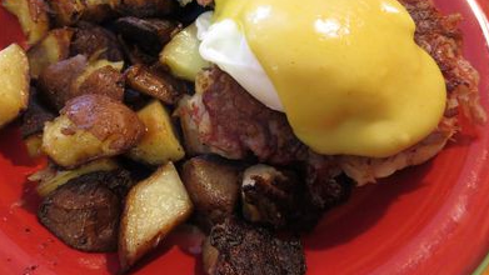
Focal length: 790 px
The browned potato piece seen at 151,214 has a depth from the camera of 28.8 centimeters.
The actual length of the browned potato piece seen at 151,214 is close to 4.0 centimeters.
